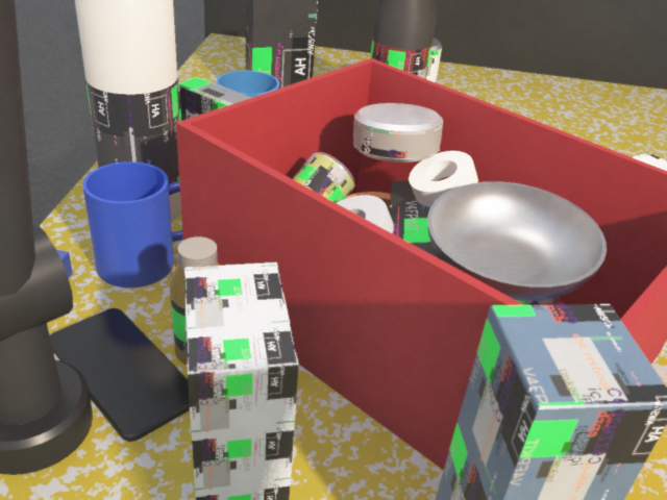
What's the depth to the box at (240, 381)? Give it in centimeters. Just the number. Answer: 37.6
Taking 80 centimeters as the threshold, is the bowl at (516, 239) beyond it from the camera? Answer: no
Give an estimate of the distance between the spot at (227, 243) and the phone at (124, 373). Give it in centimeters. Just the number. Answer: 13.7
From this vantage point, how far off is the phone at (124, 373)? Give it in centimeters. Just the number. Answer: 54.7
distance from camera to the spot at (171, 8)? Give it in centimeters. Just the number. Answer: 63.1
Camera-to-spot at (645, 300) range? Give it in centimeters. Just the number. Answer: 41.6
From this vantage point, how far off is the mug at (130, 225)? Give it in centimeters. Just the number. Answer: 60.6
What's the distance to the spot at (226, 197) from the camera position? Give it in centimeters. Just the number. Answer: 55.6
